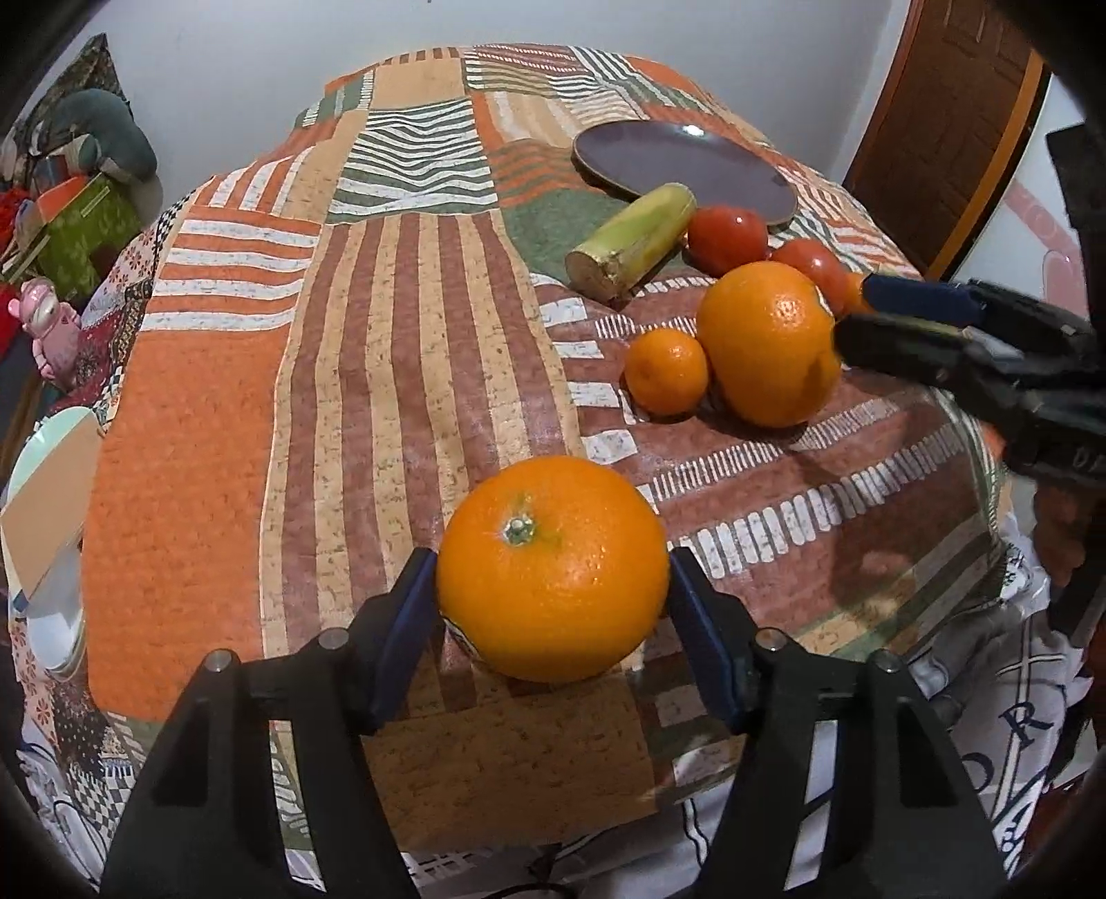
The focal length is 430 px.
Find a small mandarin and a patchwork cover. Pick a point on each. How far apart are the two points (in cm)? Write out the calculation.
Small mandarin: at (667, 370), depth: about 15.0 cm
Patchwork cover: at (207, 415), depth: about 14.1 cm
Difference in the image plane: about 19.5 cm
Depth difference = 15.0 - 14.1 = 0.9 cm
Straight-line distance = sqrt(difference in the image plane^2 + depth difference^2) = sqrt(19.5^2 + 0.9^2) = 19.5 cm
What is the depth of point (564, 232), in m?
0.233
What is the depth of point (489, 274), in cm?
19.9
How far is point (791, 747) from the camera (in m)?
0.046
